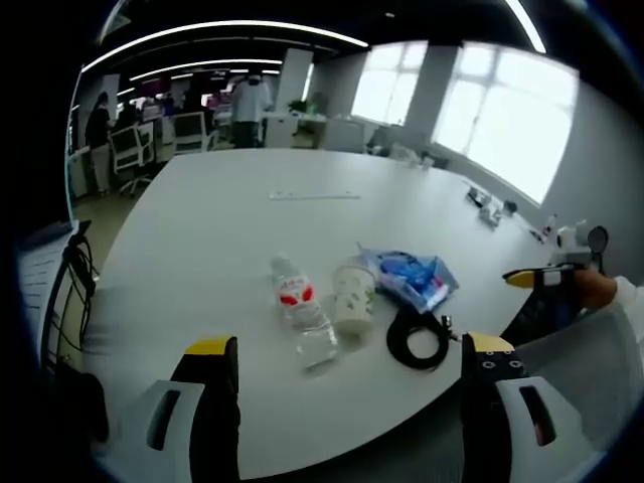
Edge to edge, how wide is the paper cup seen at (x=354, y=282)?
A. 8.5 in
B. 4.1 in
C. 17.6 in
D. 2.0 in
D. 2.0 in
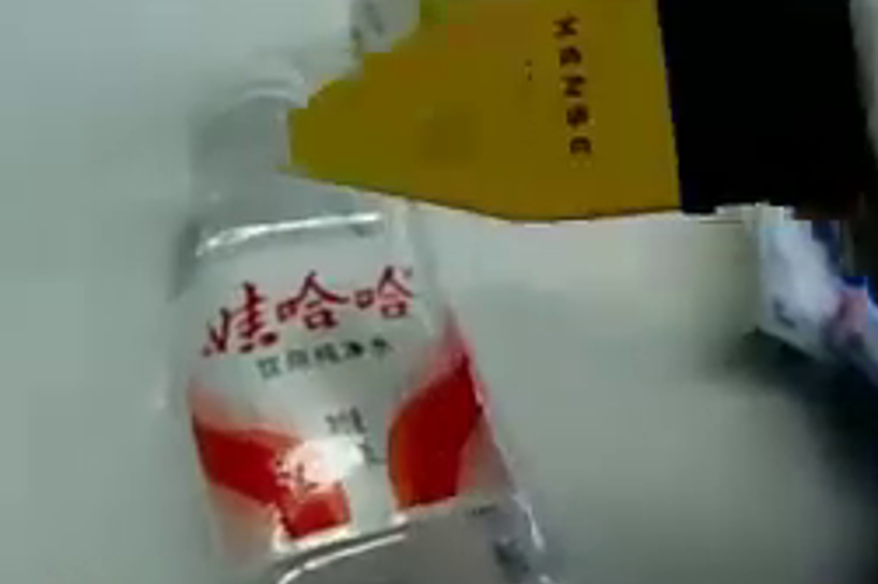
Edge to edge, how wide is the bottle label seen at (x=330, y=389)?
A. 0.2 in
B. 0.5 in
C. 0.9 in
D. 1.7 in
D. 1.7 in
